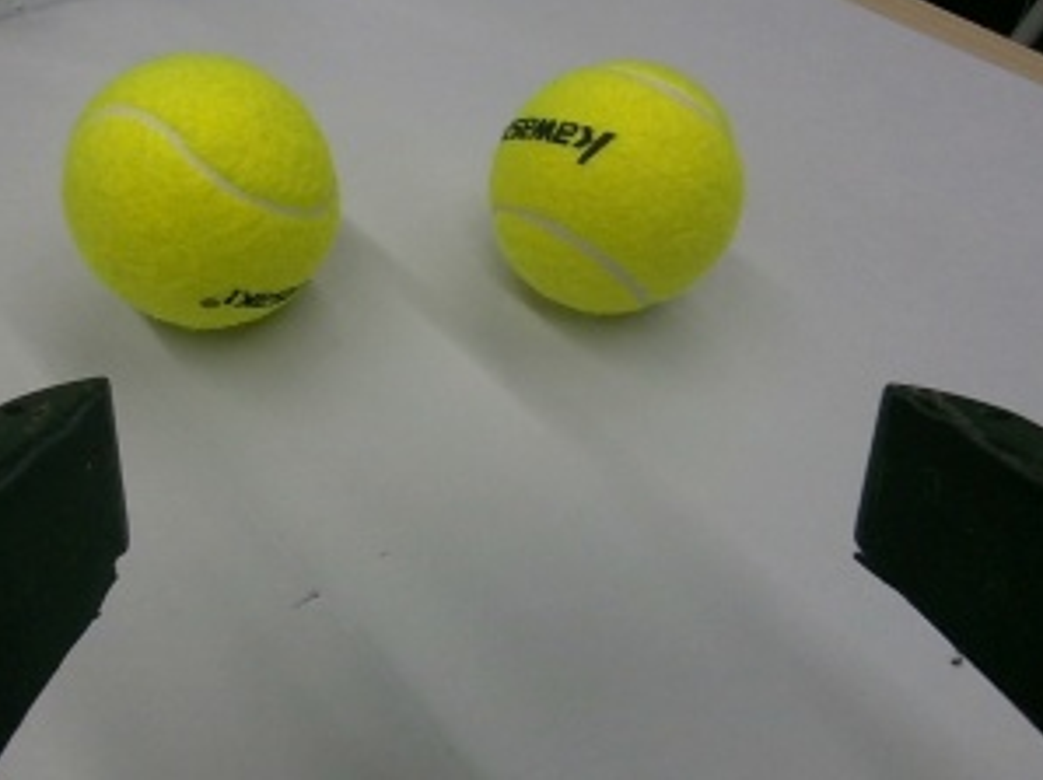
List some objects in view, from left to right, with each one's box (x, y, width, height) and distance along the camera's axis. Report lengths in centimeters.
yellow tennis ball: [63, 52, 277, 277]; 16.2 cm
yellow tennis ball: [490, 59, 252, 256]; 17.7 cm

